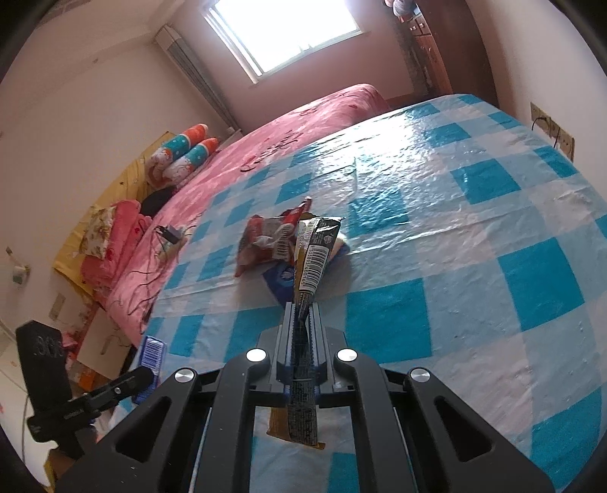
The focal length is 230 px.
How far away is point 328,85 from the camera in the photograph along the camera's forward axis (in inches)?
80.52

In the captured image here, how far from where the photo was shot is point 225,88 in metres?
2.328

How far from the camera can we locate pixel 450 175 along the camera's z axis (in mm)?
189

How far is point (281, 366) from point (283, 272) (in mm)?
126

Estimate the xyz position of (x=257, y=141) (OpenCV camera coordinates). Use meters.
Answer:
(-0.290, -0.666, 1.287)

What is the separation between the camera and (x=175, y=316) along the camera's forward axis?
0.282 meters

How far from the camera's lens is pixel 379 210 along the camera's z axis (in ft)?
0.693

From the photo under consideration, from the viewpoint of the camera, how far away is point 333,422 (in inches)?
4.39

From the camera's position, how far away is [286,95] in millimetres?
2262

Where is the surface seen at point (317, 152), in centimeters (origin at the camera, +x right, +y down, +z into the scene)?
(2.1, -17.4, 38.7)

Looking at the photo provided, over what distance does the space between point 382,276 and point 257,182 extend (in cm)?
35.3

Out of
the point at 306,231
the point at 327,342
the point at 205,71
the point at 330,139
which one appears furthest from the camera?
the point at 205,71

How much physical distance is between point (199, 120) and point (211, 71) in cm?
70.0

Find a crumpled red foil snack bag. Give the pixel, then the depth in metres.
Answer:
(265, 242), 0.213 metres

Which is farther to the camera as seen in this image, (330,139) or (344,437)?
(330,139)

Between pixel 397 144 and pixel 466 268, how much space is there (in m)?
0.212

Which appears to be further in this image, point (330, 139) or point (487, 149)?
point (330, 139)

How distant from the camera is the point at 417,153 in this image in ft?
0.783
